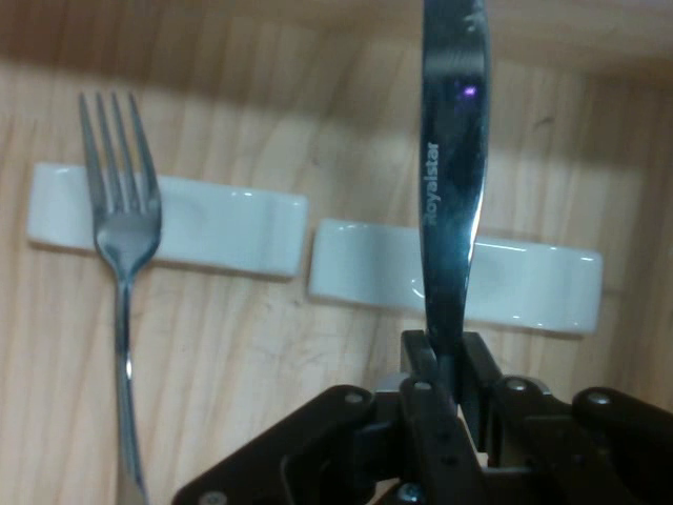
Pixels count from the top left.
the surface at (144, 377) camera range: 27.3 cm
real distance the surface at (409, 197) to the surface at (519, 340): 7.5 cm
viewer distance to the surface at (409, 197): 27.0 cm
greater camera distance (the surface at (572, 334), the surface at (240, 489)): The surface at (572, 334)
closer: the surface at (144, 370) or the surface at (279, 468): The surface at (279, 468)
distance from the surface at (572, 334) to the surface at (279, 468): 19.1 cm
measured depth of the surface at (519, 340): 26.6 cm
